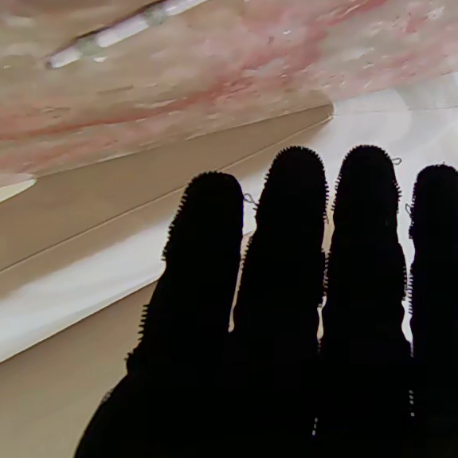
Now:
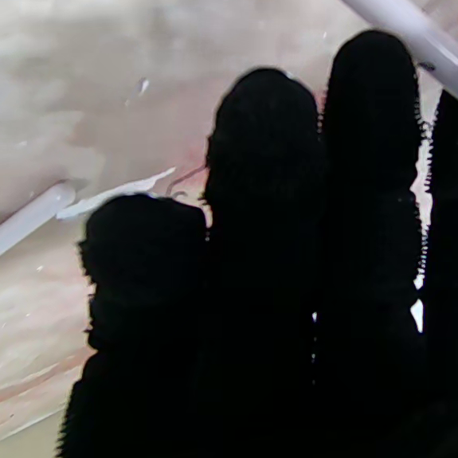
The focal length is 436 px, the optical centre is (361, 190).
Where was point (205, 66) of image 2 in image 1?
out of view
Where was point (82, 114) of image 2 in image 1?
out of view
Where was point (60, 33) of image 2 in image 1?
out of view
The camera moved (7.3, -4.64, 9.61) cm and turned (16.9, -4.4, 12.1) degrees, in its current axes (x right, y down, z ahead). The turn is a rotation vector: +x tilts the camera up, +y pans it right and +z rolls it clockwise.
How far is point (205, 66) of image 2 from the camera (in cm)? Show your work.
Same point in image 1: out of view, so can't triangulate
Estimated depth ≈ 13.8 cm
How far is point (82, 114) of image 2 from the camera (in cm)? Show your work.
Same point in image 1: out of view, so can't triangulate
Estimated depth ≈ 12.8 cm
